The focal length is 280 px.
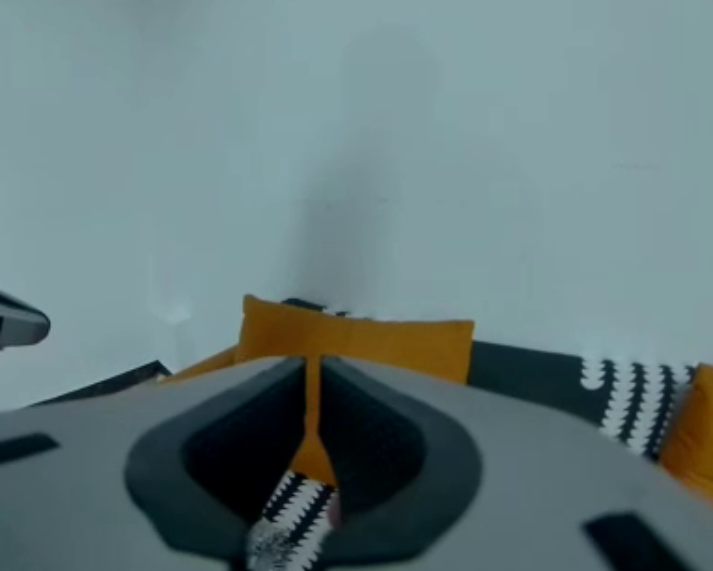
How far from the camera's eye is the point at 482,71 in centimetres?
43.5

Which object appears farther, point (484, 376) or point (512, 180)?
point (484, 376)

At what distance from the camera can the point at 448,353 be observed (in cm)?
52.1

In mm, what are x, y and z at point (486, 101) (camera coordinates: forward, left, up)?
(455, -267, 338)

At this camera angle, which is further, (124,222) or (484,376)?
(124,222)

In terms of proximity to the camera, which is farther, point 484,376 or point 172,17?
point 172,17

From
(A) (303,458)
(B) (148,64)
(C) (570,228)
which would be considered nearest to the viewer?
(C) (570,228)

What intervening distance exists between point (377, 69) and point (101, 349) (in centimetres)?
160.5

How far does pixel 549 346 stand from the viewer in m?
0.545

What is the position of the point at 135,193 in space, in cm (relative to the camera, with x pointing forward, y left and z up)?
(100.8, 101.9, 38.0)

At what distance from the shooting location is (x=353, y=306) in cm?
73.8

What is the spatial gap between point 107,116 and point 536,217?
1549 millimetres

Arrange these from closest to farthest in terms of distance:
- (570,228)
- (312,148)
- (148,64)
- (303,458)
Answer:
(570,228)
(303,458)
(312,148)
(148,64)

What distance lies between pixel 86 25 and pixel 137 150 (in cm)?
64.3

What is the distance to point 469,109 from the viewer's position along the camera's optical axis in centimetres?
47.4

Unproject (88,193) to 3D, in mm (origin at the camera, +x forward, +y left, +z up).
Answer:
(825, 1125, 327)

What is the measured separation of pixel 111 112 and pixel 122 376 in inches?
50.57

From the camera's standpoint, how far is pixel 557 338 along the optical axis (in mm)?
534

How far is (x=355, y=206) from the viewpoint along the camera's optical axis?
653 mm

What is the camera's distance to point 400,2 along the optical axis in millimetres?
435

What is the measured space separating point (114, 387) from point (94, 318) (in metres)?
0.391

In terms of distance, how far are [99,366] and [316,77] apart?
156.1 centimetres

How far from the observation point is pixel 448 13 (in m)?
0.409
